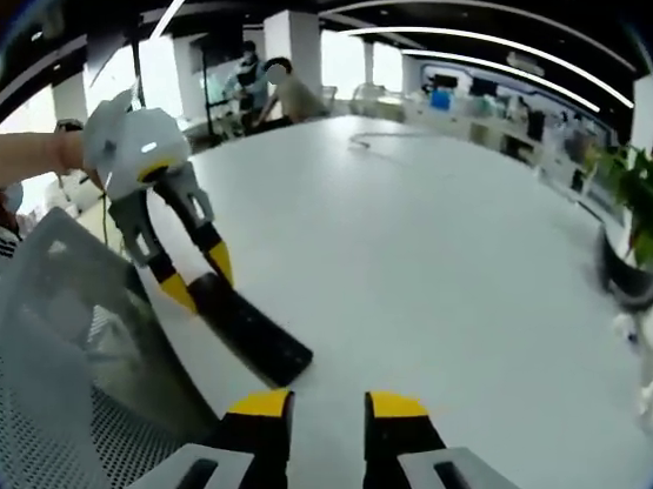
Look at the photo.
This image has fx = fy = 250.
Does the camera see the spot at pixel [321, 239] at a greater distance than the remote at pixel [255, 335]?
yes
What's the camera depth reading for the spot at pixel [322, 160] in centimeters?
56.4 centimeters
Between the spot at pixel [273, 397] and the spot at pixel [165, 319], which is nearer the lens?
the spot at pixel [273, 397]
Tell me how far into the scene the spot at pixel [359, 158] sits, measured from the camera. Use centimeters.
57.9 centimeters
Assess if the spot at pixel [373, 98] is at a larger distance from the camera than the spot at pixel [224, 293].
yes
